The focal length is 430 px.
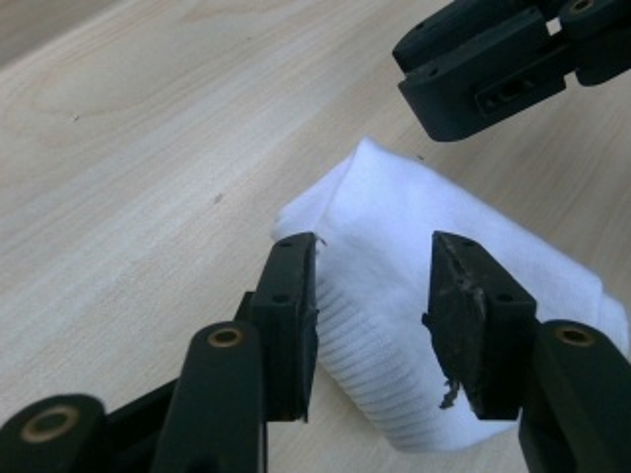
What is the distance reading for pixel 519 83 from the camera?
0.375 ft

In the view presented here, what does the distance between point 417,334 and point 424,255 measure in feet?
0.080

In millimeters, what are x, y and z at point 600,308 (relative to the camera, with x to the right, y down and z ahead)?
(86, 22, 124)

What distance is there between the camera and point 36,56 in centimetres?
17.0

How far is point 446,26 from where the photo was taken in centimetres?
12.6

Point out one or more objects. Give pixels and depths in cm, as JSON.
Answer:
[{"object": "cloth", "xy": [385, 223], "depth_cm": 13.3}]

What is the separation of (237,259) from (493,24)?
0.115 m

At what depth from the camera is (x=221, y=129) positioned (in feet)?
0.585

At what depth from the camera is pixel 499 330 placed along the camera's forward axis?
0.069 m

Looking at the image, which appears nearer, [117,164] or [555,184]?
[117,164]

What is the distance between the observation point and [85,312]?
0.148m

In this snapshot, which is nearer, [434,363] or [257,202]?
[434,363]

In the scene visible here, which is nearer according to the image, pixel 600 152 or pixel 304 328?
pixel 304 328

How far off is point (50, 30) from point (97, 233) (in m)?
0.087

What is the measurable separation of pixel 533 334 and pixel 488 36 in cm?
8.6

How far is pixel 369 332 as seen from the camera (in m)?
0.133

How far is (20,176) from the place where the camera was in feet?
0.511

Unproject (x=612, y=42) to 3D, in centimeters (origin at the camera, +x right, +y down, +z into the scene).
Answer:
(7.3, -4.8, 10.1)
